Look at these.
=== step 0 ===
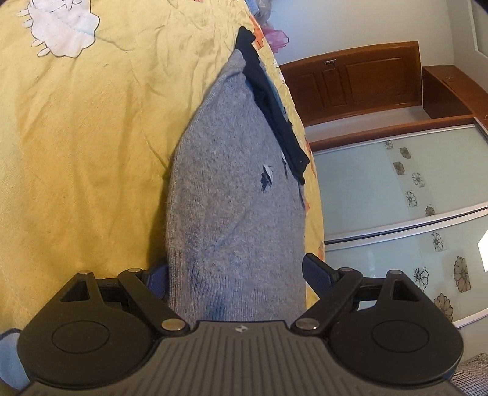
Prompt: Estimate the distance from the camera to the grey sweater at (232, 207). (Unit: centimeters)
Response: 23

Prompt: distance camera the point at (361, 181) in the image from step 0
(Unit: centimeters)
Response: 137

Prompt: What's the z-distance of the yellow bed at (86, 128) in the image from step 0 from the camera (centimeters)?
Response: 10

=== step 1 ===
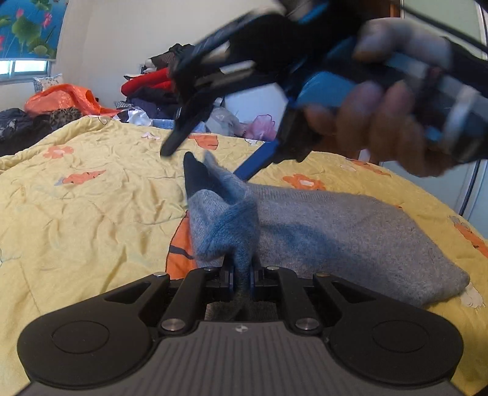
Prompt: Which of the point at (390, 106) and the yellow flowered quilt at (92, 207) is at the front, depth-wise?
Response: point at (390, 106)

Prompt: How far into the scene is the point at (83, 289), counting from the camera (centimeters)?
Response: 14

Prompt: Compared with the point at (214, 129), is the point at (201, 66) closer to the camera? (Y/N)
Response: Y.

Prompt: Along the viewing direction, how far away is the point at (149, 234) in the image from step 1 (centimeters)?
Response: 23

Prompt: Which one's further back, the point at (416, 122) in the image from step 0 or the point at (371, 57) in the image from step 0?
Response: point at (371, 57) in the image from step 0

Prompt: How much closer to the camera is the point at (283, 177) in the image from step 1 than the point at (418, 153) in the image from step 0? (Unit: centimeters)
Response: 78

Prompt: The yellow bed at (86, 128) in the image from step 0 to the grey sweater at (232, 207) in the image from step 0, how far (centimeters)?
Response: 16

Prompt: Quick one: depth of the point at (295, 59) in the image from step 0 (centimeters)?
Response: 209

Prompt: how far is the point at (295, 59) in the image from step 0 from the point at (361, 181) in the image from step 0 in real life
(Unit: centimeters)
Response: 161

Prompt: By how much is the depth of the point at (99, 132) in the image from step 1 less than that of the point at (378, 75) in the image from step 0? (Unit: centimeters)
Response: 141

